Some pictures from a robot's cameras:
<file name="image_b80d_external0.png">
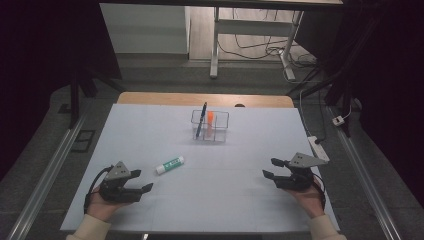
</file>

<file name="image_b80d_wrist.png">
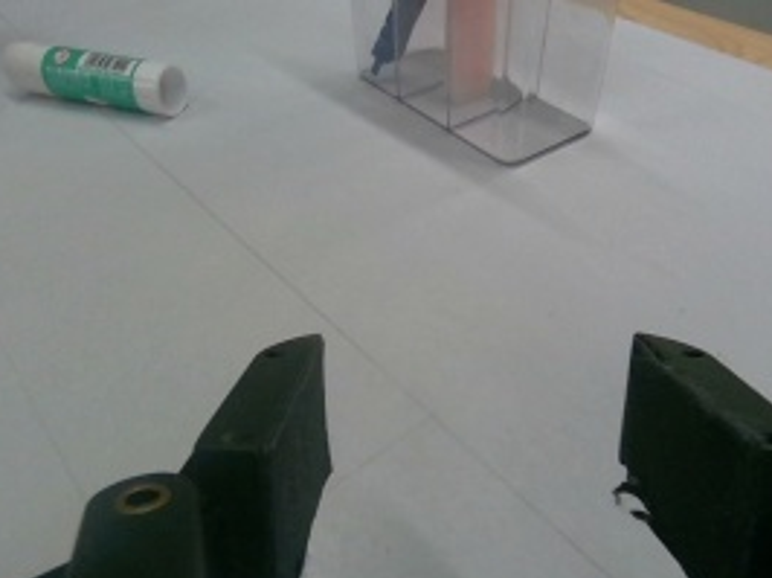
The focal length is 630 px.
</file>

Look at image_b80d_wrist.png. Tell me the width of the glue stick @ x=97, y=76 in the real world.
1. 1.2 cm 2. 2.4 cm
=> 2
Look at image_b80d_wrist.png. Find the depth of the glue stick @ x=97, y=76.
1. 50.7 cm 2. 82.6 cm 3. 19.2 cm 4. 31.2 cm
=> 4
